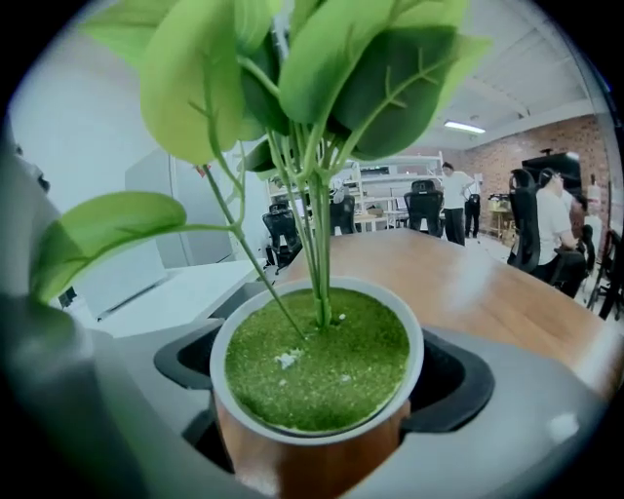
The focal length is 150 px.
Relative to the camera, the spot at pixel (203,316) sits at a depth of 22.2 centimeters.
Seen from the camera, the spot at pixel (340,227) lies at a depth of 170.2 centimeters.
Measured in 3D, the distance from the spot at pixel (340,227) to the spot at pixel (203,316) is 161.3 centimeters.
